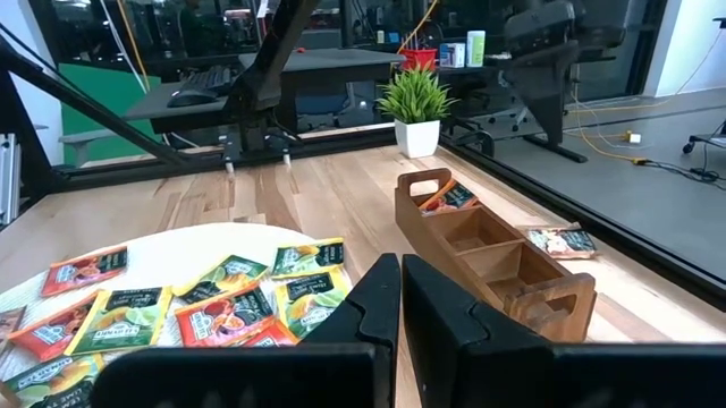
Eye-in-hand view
Prompt: how far should the hand go to the side and up or down to be in front of the reddish packet seen at (79, 272)
Measure in centimeters. A rough figure will do. Tell me briefly.
Response: Roughly 33 cm to the left and 15 cm down.

Prompt: What lateral correction lines the TCP up with the wooden tray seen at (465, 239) in centimeters? A rough figure will do. Tell me briefly.
Response: Probably 10 cm to the right.

Prompt: depth of the reddish packet seen at (79, 272)
Measure in centimeters. A rough figure will do. Tell me briefly.
Response: 40 cm.

Prompt: I'd like the distance from the camera to the wooden tray. Measure in centimeters. A rough figure will do. Tell me briefly.
Response: 41 cm or so.

